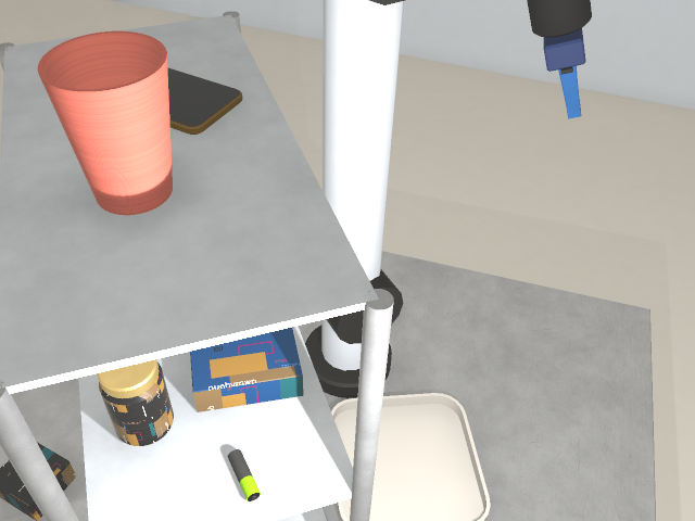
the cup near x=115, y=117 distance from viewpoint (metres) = 0.44
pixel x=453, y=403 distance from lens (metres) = 1.02
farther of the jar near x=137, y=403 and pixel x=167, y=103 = jar near x=137, y=403
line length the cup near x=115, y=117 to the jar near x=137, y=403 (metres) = 0.29
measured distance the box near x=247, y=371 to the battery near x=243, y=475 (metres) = 0.11
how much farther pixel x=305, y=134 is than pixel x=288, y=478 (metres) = 2.27
